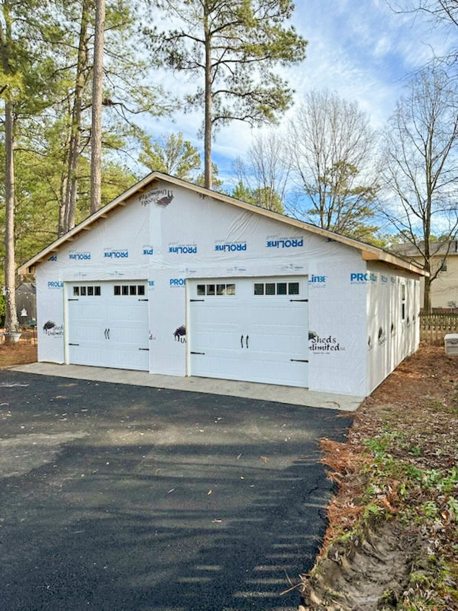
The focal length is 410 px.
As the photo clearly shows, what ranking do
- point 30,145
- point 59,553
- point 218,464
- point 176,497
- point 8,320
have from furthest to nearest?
point 30,145
point 8,320
point 218,464
point 176,497
point 59,553

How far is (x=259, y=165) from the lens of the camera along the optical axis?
21781 millimetres

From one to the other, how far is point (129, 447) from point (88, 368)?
535cm

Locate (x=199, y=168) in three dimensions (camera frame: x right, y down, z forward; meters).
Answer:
(-1.76, -8.21, 24.53)

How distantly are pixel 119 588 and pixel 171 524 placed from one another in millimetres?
735

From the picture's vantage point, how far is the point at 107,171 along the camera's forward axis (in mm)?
19594

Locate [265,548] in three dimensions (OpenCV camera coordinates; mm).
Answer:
(252, 1696, 2861)

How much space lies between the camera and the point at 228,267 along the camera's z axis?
8.15m

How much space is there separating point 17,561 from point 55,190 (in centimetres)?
2271

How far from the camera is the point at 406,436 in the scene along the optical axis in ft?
16.8

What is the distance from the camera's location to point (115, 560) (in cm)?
274

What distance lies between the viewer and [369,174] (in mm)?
18859

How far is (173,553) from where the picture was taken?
9.25 ft

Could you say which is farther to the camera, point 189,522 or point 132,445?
point 132,445

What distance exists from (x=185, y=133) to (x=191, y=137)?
39 cm

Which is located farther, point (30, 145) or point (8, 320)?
point (30, 145)

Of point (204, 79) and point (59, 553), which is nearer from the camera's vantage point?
point (59, 553)

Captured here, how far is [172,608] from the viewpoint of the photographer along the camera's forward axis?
2.32 metres

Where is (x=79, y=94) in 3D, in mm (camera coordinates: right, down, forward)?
(-5938, -8397, 16344)

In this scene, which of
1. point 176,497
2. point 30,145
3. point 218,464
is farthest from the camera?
point 30,145

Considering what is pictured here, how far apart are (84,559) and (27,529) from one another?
0.71 metres

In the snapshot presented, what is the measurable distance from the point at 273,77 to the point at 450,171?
9.24 meters

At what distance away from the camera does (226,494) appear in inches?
145
